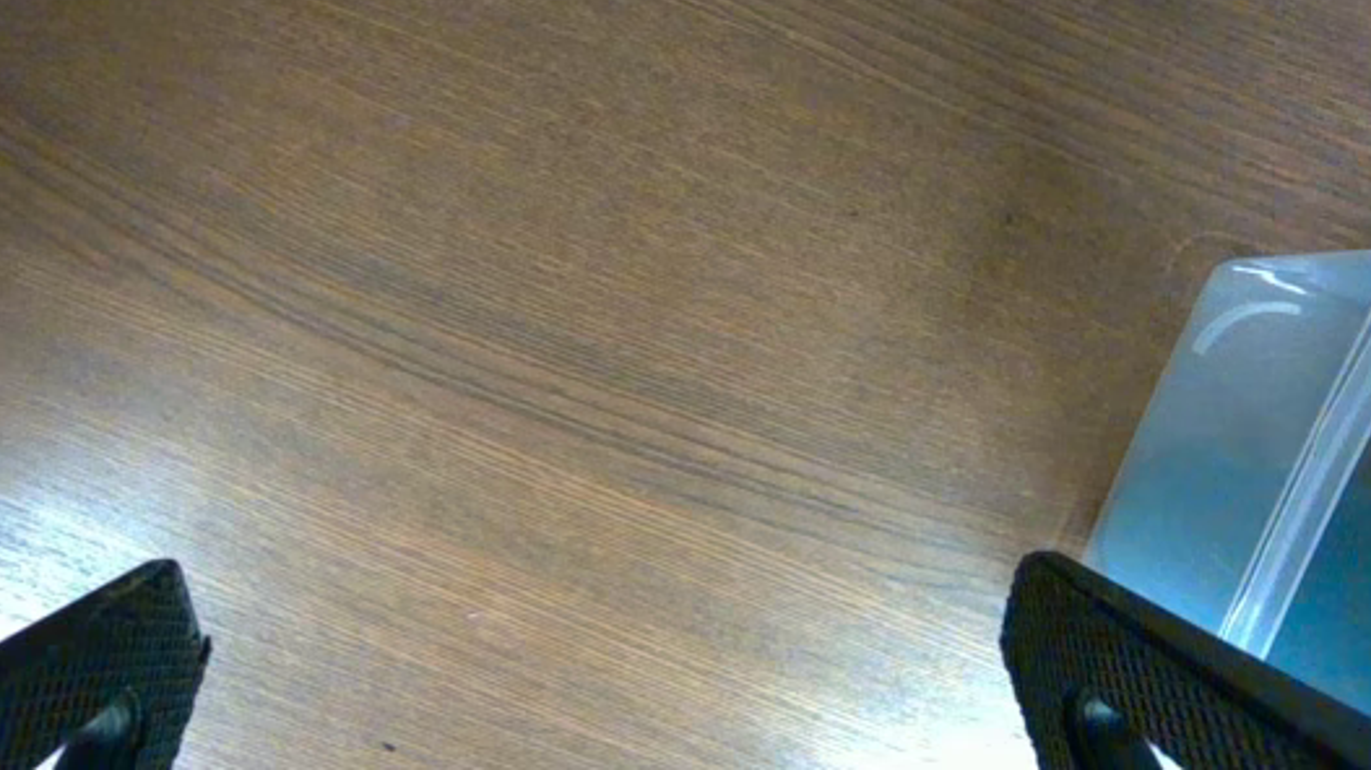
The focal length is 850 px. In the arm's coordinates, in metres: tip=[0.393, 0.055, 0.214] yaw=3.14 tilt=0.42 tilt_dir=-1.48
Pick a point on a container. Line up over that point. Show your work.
Container: at (1270, 518)
Where the gripper would land: (630, 369)
Error right in the picture ≈ 0.161 m
Error up in the picture ≈ -0.023 m
Picture right, in the arm's axes = (cos(yaw), sin(yaw)) = (cos(3.14), sin(3.14)) = (-1.000, 0.002)
Picture up, in the arm's axes = (-sin(yaw), cos(yaw)) = (-0.002, -1.000)
Move = error right × picture right + error up × picture up = 0.161 × (-1.000, 0.002) + (-0.023) × (-0.002, -1.000) = (-0.161, 0.023) m
Target = tip + move = (0.393, 0.055) + (-0.161, 0.023) = (0.232, 0.078) m
Length of the move = √((-0.161)² + 0.023²) = 0.163 m
Lined up before moving (within 0.02 m)? 0.163 ≥ 0.02, so no
